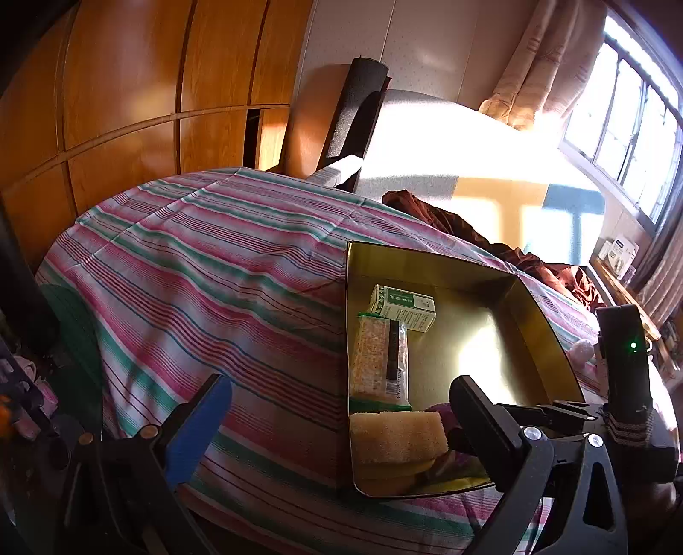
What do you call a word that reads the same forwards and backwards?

It is called a palindrome.

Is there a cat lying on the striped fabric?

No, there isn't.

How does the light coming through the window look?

Very bright and overexposed.

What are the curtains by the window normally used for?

They are normally used to block light and give privacy.

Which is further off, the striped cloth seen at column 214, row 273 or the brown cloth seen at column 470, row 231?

the brown cloth

